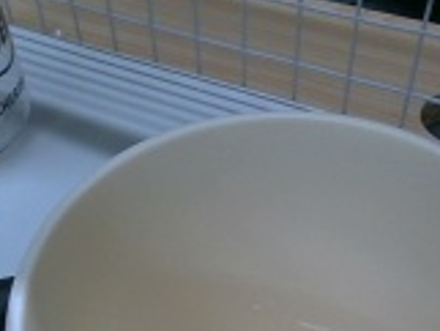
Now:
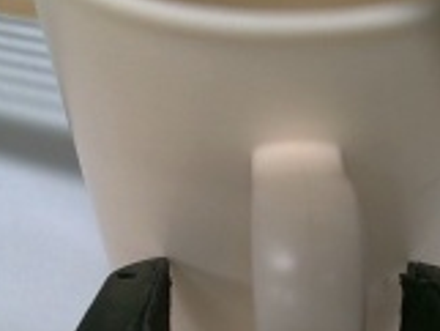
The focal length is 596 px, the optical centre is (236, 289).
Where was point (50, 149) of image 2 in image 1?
hidden
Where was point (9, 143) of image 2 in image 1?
hidden
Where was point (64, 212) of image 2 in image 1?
hidden
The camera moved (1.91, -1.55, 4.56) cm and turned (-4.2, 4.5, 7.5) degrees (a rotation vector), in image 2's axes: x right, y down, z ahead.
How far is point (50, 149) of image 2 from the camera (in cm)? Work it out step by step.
Same point in image 1: hidden, so can't triangulate
Depth: about 18.7 cm
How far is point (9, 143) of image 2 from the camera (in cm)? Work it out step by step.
Same point in image 1: hidden, so can't triangulate
Depth: about 19.0 cm
